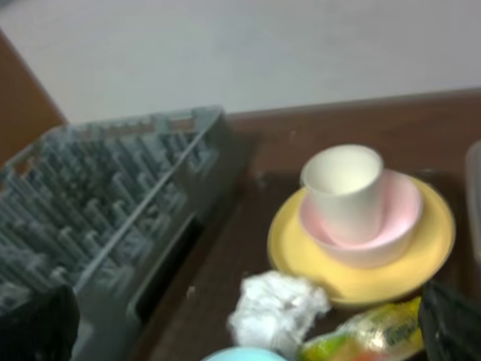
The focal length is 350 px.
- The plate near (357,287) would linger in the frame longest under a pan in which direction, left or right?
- right
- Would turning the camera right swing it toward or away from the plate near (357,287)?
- toward
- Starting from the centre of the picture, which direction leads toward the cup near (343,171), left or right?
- right
